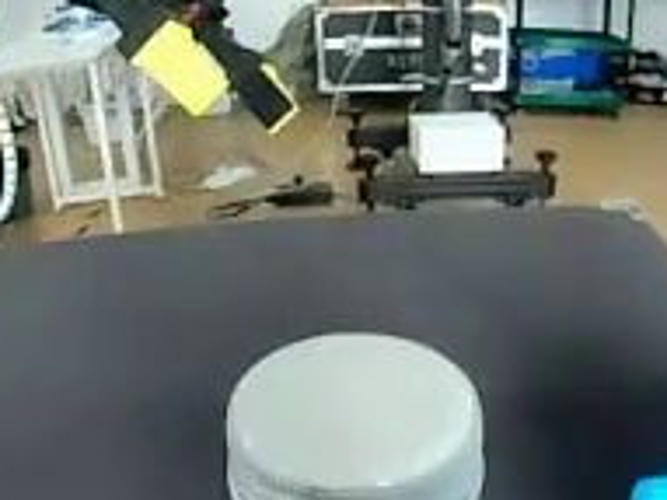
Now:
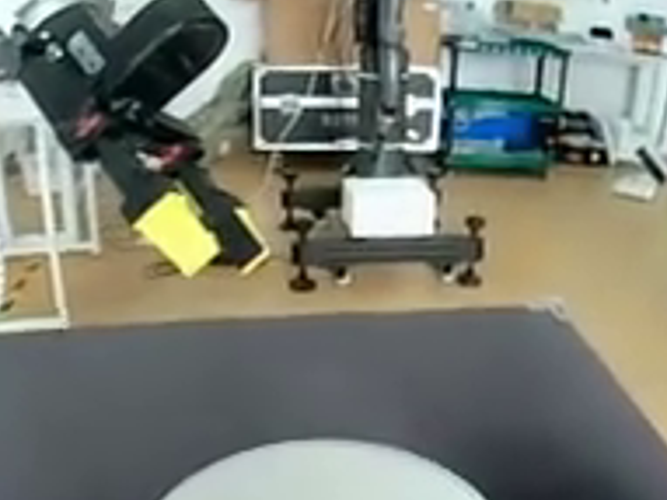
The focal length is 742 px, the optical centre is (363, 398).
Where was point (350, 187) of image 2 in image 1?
[417, 123]
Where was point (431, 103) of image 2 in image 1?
[497, 42]
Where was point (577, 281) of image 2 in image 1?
[653, 218]
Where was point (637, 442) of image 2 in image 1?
out of view
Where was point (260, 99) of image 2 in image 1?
[323, 42]
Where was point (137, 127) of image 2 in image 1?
out of view
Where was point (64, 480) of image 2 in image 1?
[82, 383]
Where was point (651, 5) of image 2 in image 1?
out of view
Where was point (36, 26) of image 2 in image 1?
out of view
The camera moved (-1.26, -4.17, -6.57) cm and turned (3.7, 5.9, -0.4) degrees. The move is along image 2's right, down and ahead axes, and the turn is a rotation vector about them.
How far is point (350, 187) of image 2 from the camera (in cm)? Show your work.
Match in image 1: (417, 123)
Lens distortion: too large to triangulate
Estimated depth ≈ 248.5 cm
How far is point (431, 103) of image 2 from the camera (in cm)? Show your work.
Match in image 1: (497, 42)
Lens distortion: too large to triangulate
Estimated depth ≈ 351.0 cm
